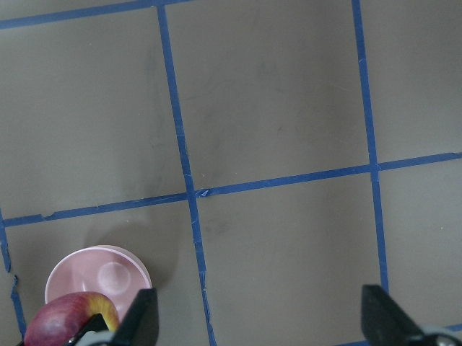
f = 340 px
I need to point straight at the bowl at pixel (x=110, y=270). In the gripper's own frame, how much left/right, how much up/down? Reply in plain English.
Aligning the claw with the bowl at pixel (x=110, y=270) in the gripper's frame takes 17.2 cm left and 9.5 cm down.
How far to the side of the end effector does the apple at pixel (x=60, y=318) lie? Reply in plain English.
The off-center distance of the apple at pixel (x=60, y=318) from the gripper centerline is 15.9 cm left.
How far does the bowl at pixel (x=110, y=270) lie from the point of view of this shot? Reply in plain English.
The distance between the lens and the bowl at pixel (x=110, y=270) is 43.2 cm.
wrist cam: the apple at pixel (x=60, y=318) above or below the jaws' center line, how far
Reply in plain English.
Viewed through the wrist-mounted camera, the apple at pixel (x=60, y=318) is displaced vertically from the gripper's boresight by 7.8 cm down.
